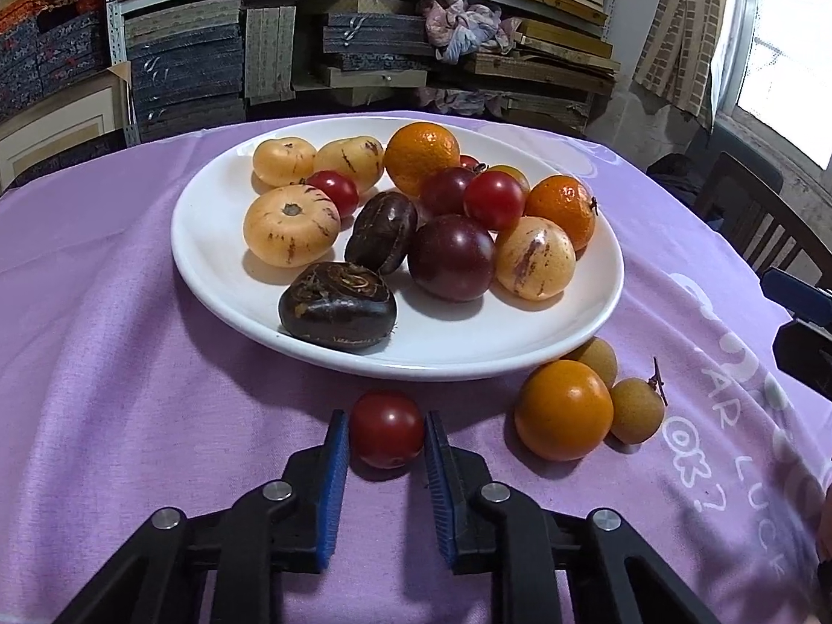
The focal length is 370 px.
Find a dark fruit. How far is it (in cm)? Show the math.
Pixel: (338, 305)
Endpoints: (285, 291), (395, 321)
Apparent span = √((395 - 285)² + (321 - 291)²) = 114 px
True span ≈ 4.4 cm
Depth = focal length · true span / apparent span = 370 · 4.4 / 114 = 14.3 cm
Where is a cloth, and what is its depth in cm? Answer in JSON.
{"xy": [82, 338], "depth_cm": 11.9}
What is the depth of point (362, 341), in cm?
13.9
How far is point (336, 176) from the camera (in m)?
0.198
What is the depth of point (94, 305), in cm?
13.1
